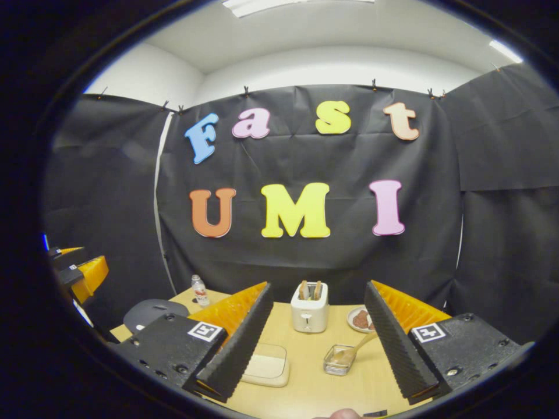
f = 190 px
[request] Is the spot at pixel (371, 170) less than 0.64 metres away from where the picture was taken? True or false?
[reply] false
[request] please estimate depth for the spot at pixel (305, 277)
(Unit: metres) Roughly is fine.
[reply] 0.90
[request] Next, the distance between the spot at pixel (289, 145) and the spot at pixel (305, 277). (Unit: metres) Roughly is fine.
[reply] 0.79
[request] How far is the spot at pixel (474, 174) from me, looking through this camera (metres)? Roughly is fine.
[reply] 0.54
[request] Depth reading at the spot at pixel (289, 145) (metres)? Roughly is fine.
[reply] 0.96
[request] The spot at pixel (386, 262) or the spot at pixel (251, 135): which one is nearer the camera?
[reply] spot at pixel (386, 262)
